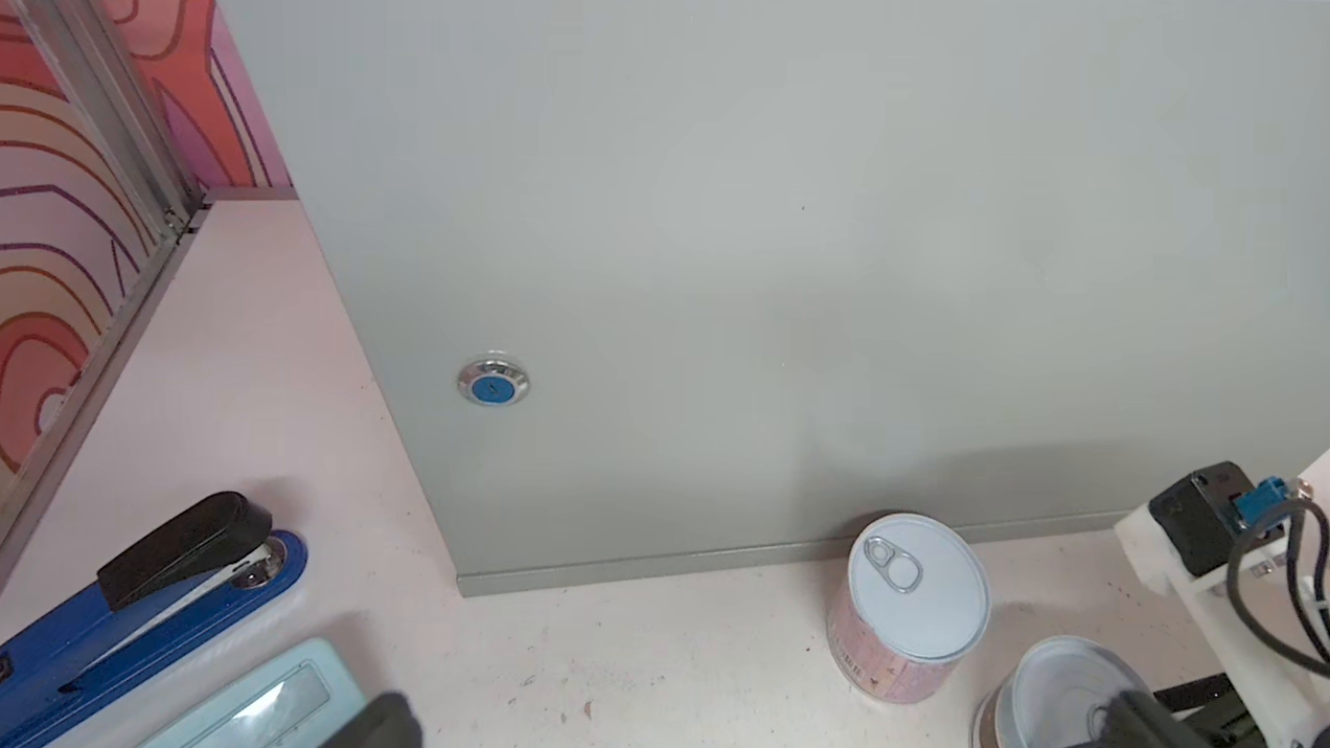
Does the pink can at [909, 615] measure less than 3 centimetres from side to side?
no
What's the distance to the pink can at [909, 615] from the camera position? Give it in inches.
~13.9 inches
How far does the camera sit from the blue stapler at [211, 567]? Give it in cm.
~34.9 centimetres
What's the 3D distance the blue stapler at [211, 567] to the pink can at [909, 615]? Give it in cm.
~35.0 centimetres
